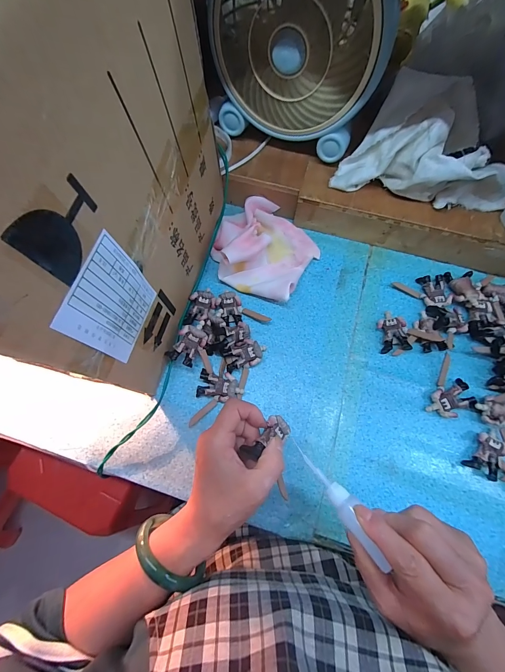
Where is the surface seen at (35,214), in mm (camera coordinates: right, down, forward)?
(-118, -66, 163)

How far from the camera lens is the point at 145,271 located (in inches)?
11.19

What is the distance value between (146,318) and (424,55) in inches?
19.23

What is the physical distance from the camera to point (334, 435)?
1.250 ft

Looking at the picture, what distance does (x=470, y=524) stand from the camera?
351 mm

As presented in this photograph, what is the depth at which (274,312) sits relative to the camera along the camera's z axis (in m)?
0.435

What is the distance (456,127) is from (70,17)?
0.441 m

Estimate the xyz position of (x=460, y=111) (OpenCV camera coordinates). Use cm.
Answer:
(26.3, -28.4, 37.9)

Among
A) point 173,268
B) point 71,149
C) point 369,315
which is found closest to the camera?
point 71,149

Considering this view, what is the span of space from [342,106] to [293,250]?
18.2cm

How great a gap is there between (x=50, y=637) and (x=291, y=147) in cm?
61.9

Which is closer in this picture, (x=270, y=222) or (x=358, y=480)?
(x=358, y=480)

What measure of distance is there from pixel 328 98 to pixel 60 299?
390 millimetres

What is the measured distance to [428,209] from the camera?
1.384 ft

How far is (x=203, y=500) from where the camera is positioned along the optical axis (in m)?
0.255

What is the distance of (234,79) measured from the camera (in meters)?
0.388

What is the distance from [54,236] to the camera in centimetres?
17.8

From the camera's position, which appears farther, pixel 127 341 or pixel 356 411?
pixel 356 411

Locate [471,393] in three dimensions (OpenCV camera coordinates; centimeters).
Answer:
(29.4, 7.8, 40.2)

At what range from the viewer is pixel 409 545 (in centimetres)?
20.6

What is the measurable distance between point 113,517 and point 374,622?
1.901ft

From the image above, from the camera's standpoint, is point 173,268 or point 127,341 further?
point 173,268

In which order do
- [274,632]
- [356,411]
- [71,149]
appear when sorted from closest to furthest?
[71,149] < [274,632] < [356,411]
